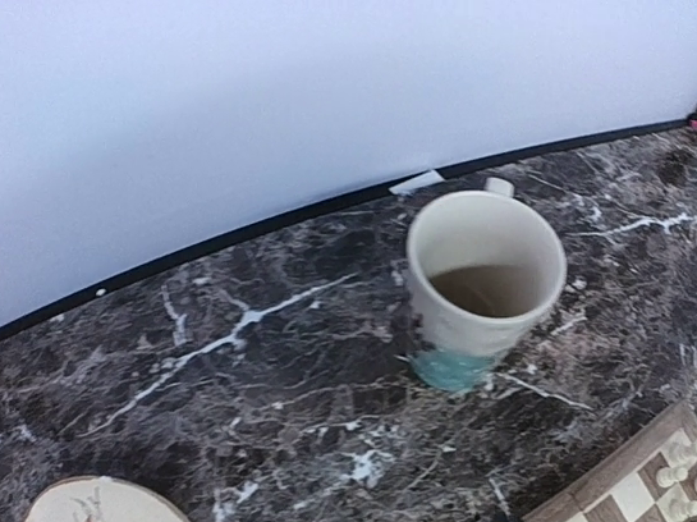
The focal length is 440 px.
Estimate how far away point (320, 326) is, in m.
0.37
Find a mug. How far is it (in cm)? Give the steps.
Position in the image: (485, 255)
Edges: (410, 336), (535, 211)
Size in the image = sqrt((535 - 410)^2 + (336 - 211)^2) = 177 px
Physical size ≈ 11.4 cm
Distance = focal length * physical size / size in the image = 440 * 11.4 / 177 = 28.3 cm
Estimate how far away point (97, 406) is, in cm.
32.7
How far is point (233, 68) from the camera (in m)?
0.30
